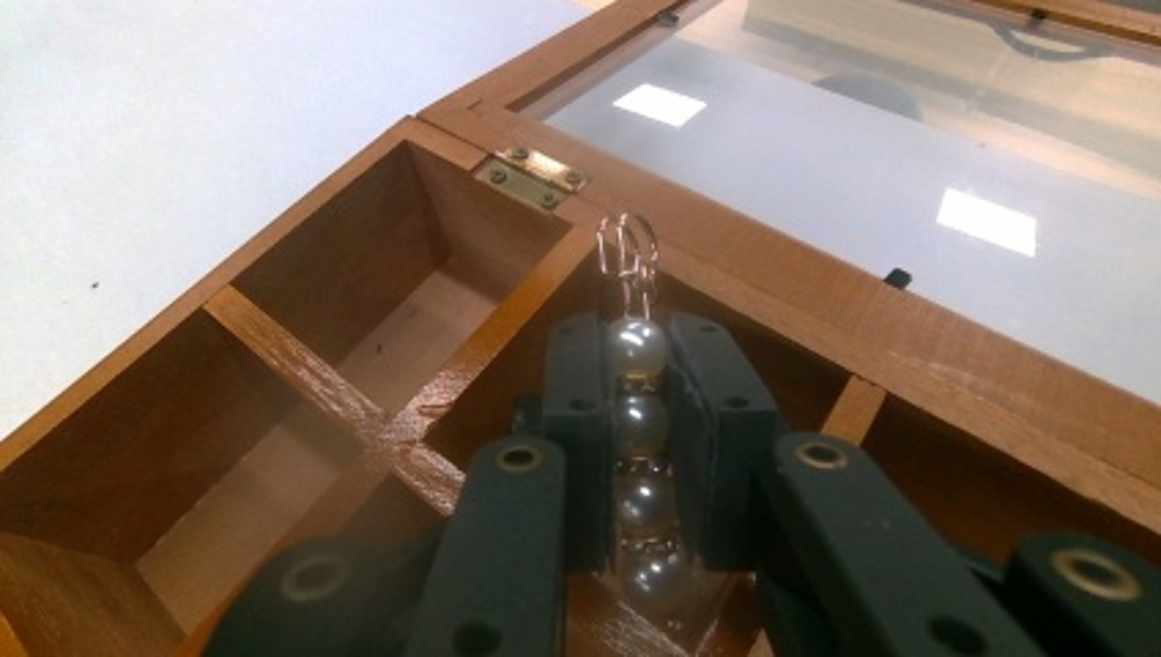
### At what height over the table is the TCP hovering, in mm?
About 51 mm

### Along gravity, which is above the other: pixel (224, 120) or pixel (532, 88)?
Pixel (532, 88)

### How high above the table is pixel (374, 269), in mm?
About 23 mm

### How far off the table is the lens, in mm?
About 151 mm

